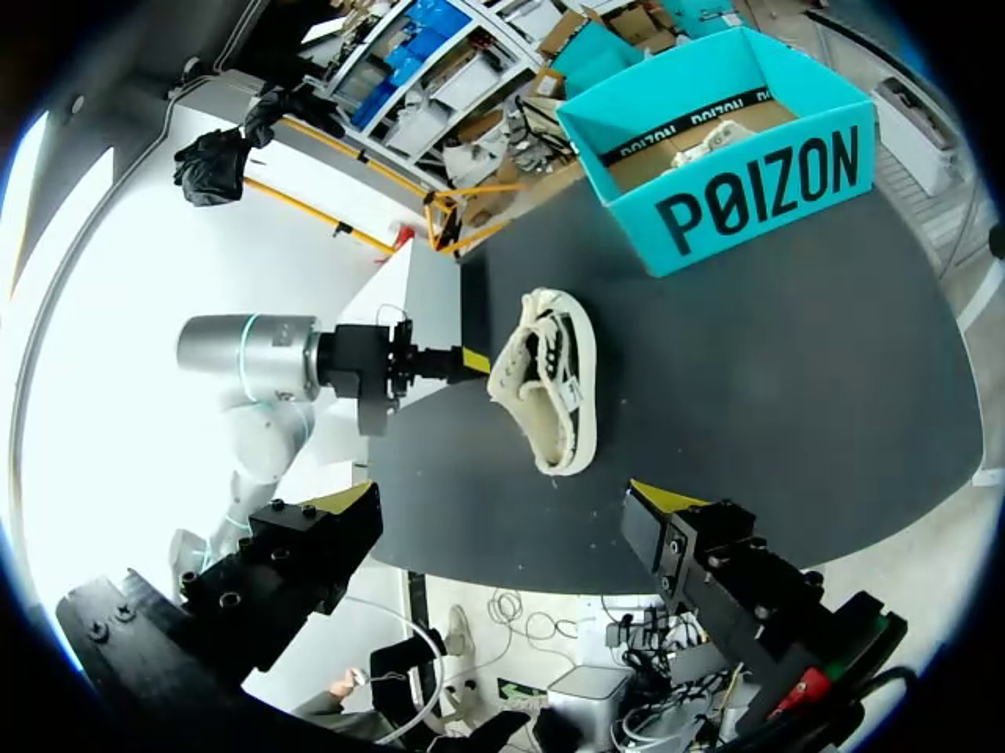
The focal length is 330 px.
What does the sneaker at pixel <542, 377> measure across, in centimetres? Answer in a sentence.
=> The real width of the sneaker at pixel <542, 377> is roughly 13.5 centimetres.
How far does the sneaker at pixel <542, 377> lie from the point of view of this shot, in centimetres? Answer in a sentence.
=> From the viewpoint of this photo, the sneaker at pixel <542, 377> is 38.1 centimetres away.
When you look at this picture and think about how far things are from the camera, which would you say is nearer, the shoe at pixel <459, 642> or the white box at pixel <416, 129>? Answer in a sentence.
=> Of the shoe at pixel <459, 642> and the white box at pixel <416, 129>, nearest the camera position is the shoe.
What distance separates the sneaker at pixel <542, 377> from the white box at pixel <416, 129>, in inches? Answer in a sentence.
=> The straight-line distance between the sneaker at pixel <542, 377> and the white box at pixel <416, 129> is 83.8 inches.
